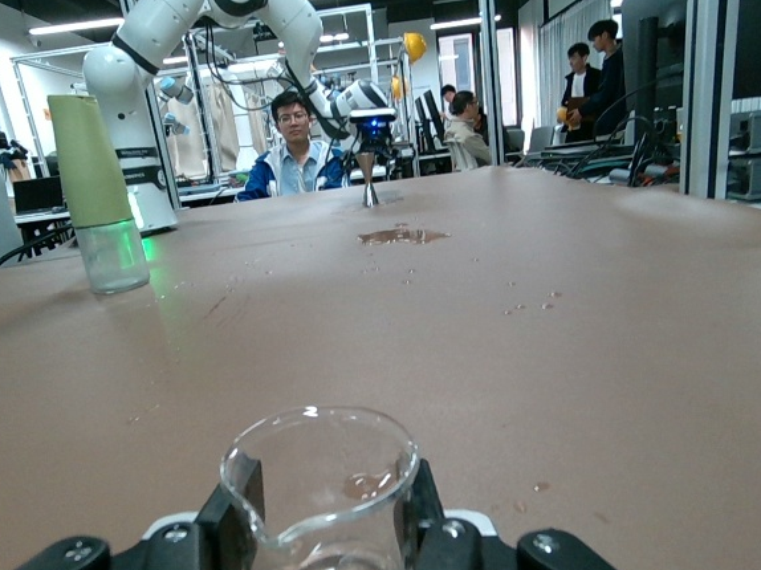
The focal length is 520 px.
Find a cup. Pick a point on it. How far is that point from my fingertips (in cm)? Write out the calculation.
Where the fingertips would meet: at (331, 481), depth: about 16.4 cm
Cup: at (330, 545), depth: about 12.2 cm
Ahead = object depth - fingertip depth = 12.2 - 16.4 = -4.2 cm
Right of the fingertips: about 0.3 cm
Down from the fingertips: about 0.0 cm
Distance = sqrt(ahead^2 + right^2 + down^2) = sqrt((-4.2)^2 + 0.3^2 + 0.0^2) = 4.2 cm
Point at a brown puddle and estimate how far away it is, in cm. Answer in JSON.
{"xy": [416, 236], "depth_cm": 73.3}
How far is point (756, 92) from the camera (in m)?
0.939
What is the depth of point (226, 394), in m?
0.318
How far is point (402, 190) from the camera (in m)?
1.408
